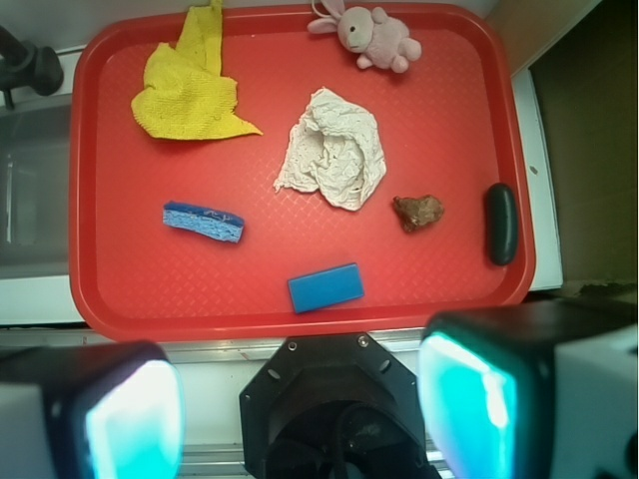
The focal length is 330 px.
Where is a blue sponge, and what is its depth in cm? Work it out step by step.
Position in the image: (203, 221)
Endpoints: (200, 233), (206, 208)
Apparent size = √((206 − 200)² + (233 − 208)²) = 26 px
Real size ≈ 2.1 cm
Distance from the camera = focal length × real size ÷ apparent size = 330 × 2.1 ÷ 26 = 26.7 cm
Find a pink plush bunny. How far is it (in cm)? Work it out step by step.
Position in the image: (370, 35)
Endpoints: (308, 26), (421, 47)
Apparent size = √((421 − 308)² + (47 − 26)²) = 115 px
Real size ≈ 10.3 cm
Distance from the camera = focal length × real size ÷ apparent size = 330 × 10.3 ÷ 115 = 29.6 cm
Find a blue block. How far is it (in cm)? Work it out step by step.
Position in the image: (326, 287)
Endpoints: (292, 297), (360, 280)
Apparent size = √((360 − 292)² + (297 − 280)²) = 70 px
Real size ≈ 5.8 cm
Distance from the camera = focal length × real size ÷ apparent size = 330 × 5.8 ÷ 70 = 27.3 cm
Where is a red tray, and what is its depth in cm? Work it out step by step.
Position in the image: (110, 299)
Endpoints: (70, 182), (522, 159)
Apparent size = √((522 − 70)² + (182 − 159)²) = 453 px
Real size ≈ 39.9 cm
Distance from the camera = focal length × real size ÷ apparent size = 330 × 39.9 ÷ 453 = 29.1 cm
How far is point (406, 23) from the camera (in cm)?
29.9
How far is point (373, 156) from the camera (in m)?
0.271
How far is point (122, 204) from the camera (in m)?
0.288
